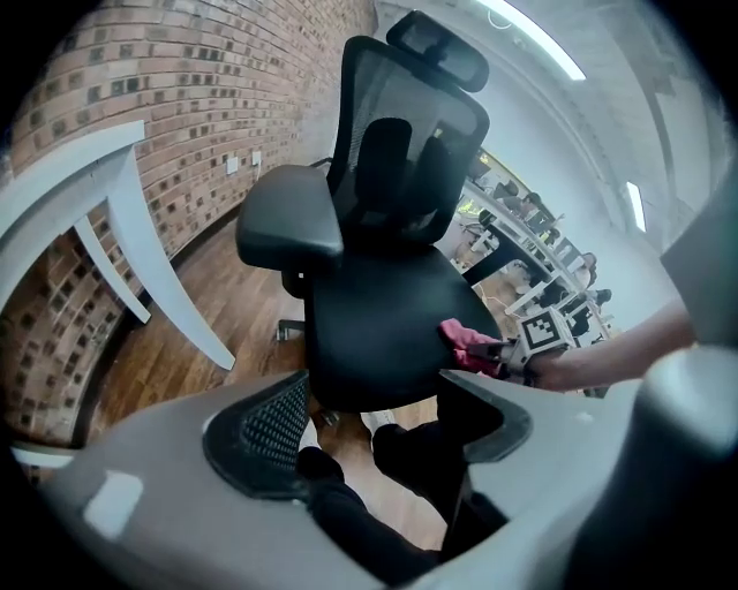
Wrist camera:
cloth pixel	[466, 338]
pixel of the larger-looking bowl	no larger-looking bowl in view
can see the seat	yes
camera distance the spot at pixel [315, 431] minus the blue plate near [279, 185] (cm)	not in frame
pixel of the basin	not in frame
